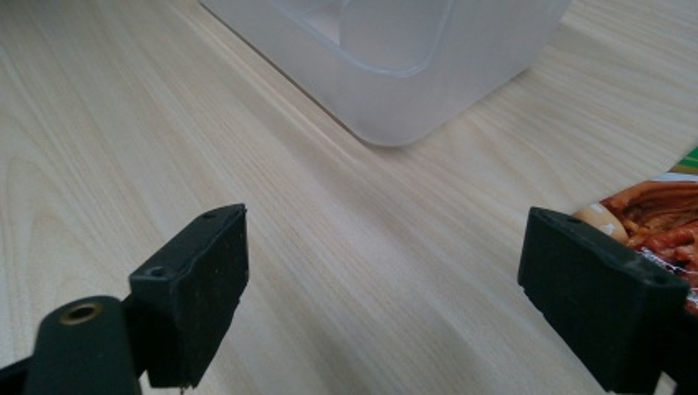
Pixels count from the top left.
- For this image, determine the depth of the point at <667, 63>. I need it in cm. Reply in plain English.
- Relative to the camera, the point at <667, 63> sits at a depth of 21.7 centimetres.
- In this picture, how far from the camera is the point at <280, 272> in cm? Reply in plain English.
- Relative to the camera, the point at <280, 272> sits at a depth of 13.9 centimetres.
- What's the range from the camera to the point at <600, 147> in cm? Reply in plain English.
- The range from the camera to the point at <600, 147> is 17.7 centimetres.
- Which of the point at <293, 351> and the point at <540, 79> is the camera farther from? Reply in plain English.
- In terms of distance to the camera, between the point at <293, 351> and the point at <540, 79> the larger belongs to the point at <540, 79>.
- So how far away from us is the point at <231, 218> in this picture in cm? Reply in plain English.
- In camera coordinates, the point at <231, 218> has a depth of 8.9 centimetres.
